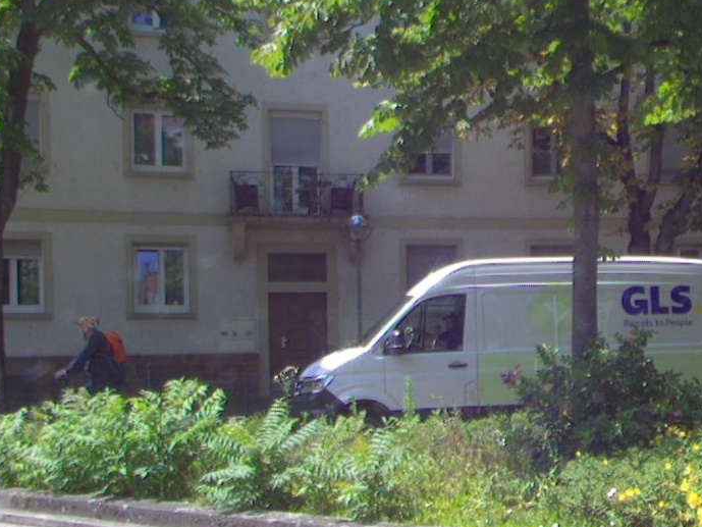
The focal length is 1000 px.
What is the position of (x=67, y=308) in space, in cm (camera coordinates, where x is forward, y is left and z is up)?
(2294, 606, -98)

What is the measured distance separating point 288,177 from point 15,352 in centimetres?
687

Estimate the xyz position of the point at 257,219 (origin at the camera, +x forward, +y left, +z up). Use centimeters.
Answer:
(2285, 199, 91)

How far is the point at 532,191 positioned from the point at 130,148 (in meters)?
9.21

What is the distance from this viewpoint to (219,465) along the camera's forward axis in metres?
9.05

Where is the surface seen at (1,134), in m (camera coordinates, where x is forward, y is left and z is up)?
(23.02, 7.34, 2.58)

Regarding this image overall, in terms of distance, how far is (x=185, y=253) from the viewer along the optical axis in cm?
2368

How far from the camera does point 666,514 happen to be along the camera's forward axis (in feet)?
18.2

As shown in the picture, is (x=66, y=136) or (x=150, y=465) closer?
(x=150, y=465)

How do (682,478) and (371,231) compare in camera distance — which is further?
(371,231)

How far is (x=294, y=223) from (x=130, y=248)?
365 centimetres

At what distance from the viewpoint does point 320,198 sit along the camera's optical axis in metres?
23.3

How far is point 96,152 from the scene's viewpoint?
2333cm

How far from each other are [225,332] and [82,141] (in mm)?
5043

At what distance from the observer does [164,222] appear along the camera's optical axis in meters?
23.5

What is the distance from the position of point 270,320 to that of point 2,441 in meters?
14.0

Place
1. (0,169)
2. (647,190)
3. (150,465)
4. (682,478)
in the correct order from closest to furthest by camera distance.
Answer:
1. (682,478)
2. (150,465)
3. (647,190)
4. (0,169)

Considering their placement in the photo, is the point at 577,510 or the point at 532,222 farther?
the point at 532,222

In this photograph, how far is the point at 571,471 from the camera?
22.6ft

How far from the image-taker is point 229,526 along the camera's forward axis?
289 inches

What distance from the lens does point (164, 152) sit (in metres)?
23.8

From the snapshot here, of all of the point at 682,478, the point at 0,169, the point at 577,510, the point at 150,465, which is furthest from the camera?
the point at 0,169

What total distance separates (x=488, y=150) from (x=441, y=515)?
1792 cm
